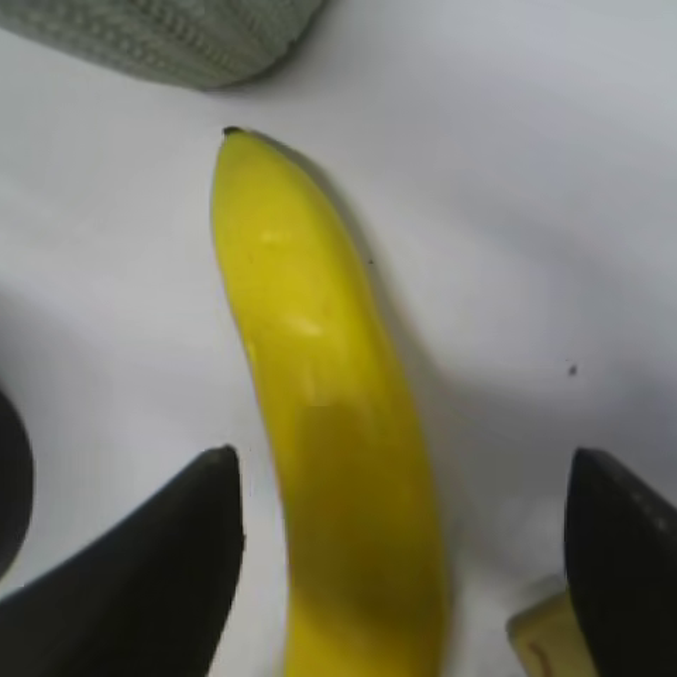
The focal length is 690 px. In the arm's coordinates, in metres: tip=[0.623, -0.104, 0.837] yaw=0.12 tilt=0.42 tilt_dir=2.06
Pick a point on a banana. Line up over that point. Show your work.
Banana: at (367, 574)
Where the gripper would land: (423, 473)
Gap right in the image ≈ -0.012 m
Gap up in the image ≈ -0.021 m
Image right, in the arm's axes = (cos(yaw), sin(yaw)) = (cos(0.12), sin(0.12)) = (0.993, 0.120)
Image up, in the arm's axes = (-sin(yaw), cos(yaw)) = (-0.120, 0.993)
Move = gap right · image right + gap up · image up = -0.012 · (0.993, 0.120) + (-0.021) · (-0.120, 0.993) = (-0.009, -0.022) m
New position = tip + move = (0.623, -0.104) + (-0.009, -0.022) = (0.614, -0.126) m
Distance to move = √((-0.009)² + (-0.022)²) = 0.024 m
Lined up before the move (within 0.02 m)? 0.024 ≥ 0.02, so no
